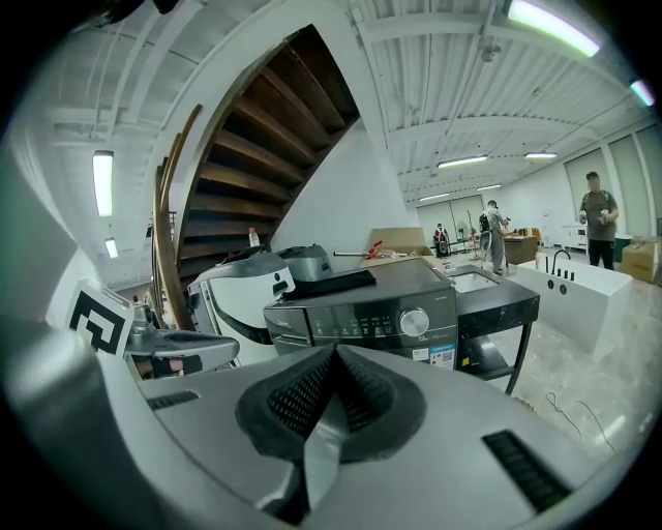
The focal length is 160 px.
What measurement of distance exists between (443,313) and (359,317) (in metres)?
0.206

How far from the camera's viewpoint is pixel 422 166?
329.6 cm

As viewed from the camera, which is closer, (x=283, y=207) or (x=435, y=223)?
(x=283, y=207)

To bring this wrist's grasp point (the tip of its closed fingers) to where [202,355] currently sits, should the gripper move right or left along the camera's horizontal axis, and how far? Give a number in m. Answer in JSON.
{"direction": "left", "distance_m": 0.124}

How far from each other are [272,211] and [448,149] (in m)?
3.858

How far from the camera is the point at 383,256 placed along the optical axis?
119.7cm

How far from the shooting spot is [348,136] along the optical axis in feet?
5.503

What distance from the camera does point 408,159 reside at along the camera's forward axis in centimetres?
297.3

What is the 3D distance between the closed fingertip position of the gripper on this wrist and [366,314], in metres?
0.296

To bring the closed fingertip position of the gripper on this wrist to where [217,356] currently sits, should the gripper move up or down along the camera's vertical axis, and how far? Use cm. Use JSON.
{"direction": "down", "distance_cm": 4.3}

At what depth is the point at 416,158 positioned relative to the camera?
296.2 cm

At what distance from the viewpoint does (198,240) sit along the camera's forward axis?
1.339 m

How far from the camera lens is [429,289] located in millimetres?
335

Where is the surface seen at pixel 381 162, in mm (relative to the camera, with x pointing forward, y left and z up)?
(1810, -616, 1368)

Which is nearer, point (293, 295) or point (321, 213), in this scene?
point (293, 295)

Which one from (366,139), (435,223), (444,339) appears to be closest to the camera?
(444,339)

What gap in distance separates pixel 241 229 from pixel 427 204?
20.177 feet

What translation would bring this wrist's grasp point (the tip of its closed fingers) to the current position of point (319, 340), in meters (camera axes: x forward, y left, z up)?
(0.340, 0.040, -0.174)

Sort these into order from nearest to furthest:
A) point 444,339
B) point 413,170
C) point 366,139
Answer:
point 444,339, point 366,139, point 413,170

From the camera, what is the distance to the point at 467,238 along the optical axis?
493.1cm

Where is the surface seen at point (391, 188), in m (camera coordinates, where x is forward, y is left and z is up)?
(1.951, -0.779, 1.045)

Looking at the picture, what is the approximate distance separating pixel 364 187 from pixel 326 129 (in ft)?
2.880

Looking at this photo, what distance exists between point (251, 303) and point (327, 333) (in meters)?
0.552

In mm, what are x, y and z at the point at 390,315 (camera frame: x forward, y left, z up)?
(360, -136, -122)

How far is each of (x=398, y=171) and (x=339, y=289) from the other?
165.27 inches

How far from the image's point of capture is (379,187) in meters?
1.778

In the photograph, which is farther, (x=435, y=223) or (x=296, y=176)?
(x=435, y=223)
